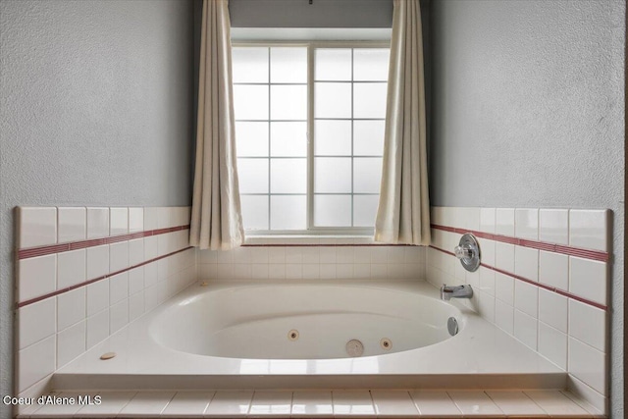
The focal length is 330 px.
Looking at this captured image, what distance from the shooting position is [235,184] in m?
2.00

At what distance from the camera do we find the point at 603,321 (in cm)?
83

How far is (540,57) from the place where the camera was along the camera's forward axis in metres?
1.09

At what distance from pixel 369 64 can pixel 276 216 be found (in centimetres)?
124

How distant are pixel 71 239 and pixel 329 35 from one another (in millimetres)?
1928

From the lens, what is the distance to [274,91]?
227cm

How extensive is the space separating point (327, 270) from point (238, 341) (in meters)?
0.68

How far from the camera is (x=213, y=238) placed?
75.9 inches

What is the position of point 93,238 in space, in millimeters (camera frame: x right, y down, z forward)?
(-756, 101, 1117)

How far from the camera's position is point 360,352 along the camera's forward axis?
5.96 ft

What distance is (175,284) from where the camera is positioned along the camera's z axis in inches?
70.3

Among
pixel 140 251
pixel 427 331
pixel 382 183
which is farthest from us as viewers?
pixel 382 183

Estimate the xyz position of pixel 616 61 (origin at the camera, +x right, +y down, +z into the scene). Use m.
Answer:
(0.75, -0.37, 0.81)

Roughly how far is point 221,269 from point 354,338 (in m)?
0.93

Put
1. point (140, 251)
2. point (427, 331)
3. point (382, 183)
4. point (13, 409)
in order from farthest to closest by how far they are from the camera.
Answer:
1. point (382, 183)
2. point (427, 331)
3. point (140, 251)
4. point (13, 409)

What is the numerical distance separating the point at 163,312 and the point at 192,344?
0.23 m

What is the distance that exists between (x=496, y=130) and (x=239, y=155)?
157 cm

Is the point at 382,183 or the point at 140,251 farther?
the point at 382,183

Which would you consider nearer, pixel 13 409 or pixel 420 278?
pixel 13 409

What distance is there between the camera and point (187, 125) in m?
2.03

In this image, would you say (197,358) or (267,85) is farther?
(267,85)

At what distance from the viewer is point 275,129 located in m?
2.27

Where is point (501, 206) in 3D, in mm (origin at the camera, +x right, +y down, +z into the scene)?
(751, -12, 1301)
